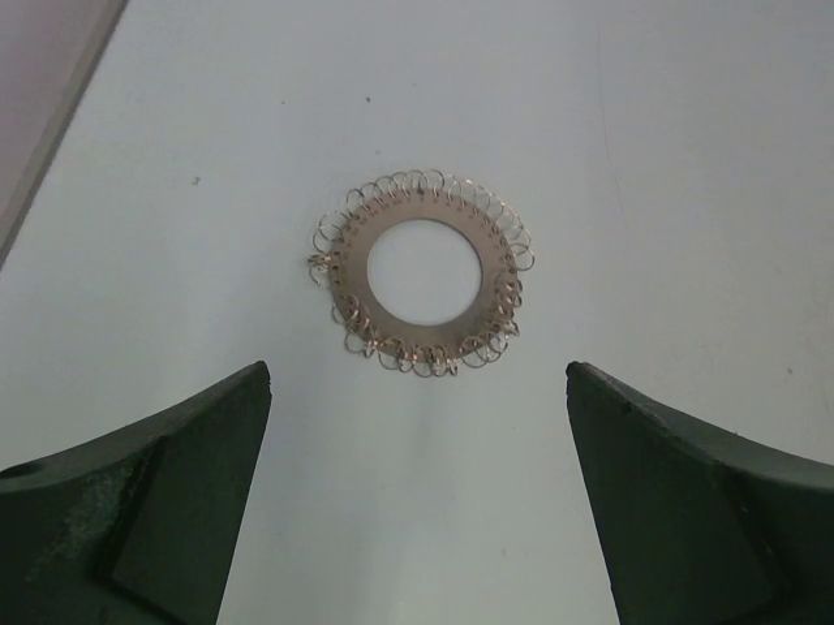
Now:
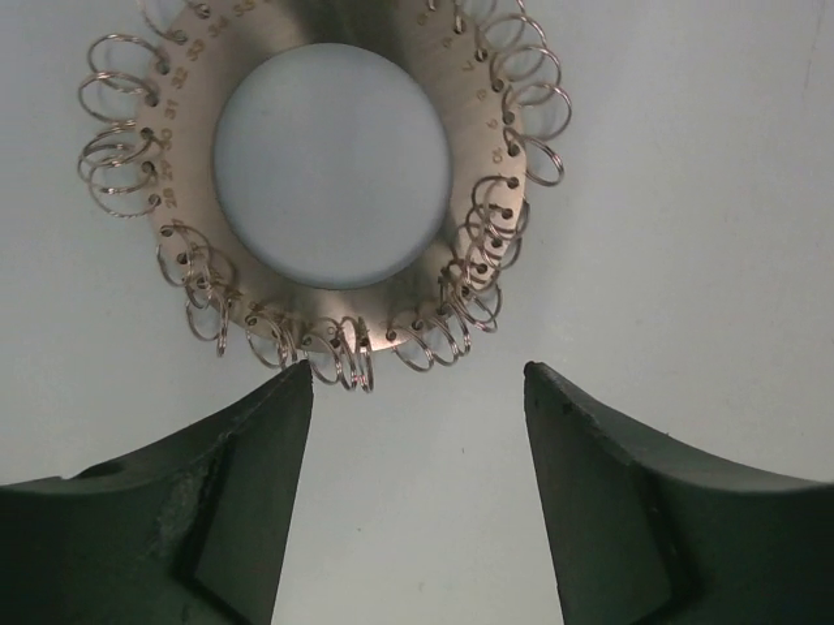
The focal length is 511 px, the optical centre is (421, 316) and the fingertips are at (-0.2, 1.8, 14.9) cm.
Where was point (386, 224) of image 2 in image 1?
[452, 294]
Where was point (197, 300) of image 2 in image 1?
[352, 331]
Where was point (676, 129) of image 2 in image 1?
[580, 243]
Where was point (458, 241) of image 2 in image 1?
[489, 299]
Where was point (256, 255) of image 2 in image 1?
[385, 310]
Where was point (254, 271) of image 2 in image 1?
[385, 317]
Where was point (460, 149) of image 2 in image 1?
[483, 258]
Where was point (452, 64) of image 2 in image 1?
[474, 224]
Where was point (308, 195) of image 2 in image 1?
[413, 282]
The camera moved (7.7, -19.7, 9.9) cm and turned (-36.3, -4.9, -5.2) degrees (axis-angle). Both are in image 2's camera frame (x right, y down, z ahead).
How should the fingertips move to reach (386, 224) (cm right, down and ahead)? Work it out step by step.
Match in image 1: (452, 294)
Lens distortion: small
Corrected for the turn = (452, 294) rotated by (36.3, 4.9, 5.2) degrees = (533, -90)
Parallax in y = -90 - 224 = -314 px
Pixels from centre = -90 - 316 = -406 px
Depth = (focal length · move down - pixels from centre · move ahead) / parallax = (511 · (-19.7) - (-406) · 9.9) / (-314) = (-10066.7 - (-4019.4)) / (-314) = -6047.3 / (-314) = 19.3 cm
Right of the camera = (x - centre x) · depth / focal length = (386 - 421) · 19.3 / 511 = -1.3 cm
Down from the camera = (y - centre y) · depth / focal length = (224 - 316) · 19.3 / 511 = -3.5 cm
Offset = (right, down, depth) - fingertips = (-1.3, -3.5, 19.3) - (-0.2, 1.8, 14.9) = (-1.1, -5.3, 4.4) cm
Between the fingers? no
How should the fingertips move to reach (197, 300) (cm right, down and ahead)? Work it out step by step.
Match in image 1: (352, 331)
Lens distortion: small
Corrected for the turn = (352, 331) rotated by (36.3, 4.9, 5.2) degrees = (404, -41)
Parallax in y = -41 - 300 = -341 px
Pixels from centre = -41 - 316 = -357 px
Depth = (focal length · move down - pixels from centre · move ahead) / parallax = (511 · (-19.7) - (-357) · 9.9) / (-341) = (-10066.7 - (-3534.3)) / (-341) = -6532.4 / (-341) = 19.2 cm
Right of the camera = (x - centre x) · depth / focal length = (197 - 421) · 19.2 / 511 = -8.4 cm
Down from the camera = (y - centre y) · depth / focal length = (300 - 316) · 19.2 / 511 = -0.6 cm
Offset = (right, down, depth) - fingertips = (-8.4, -0.6, 19.2) - (-0.2, 1.8, 14.9) = (-8.2, -2.4, 4.3) cm
Between the fingers? no
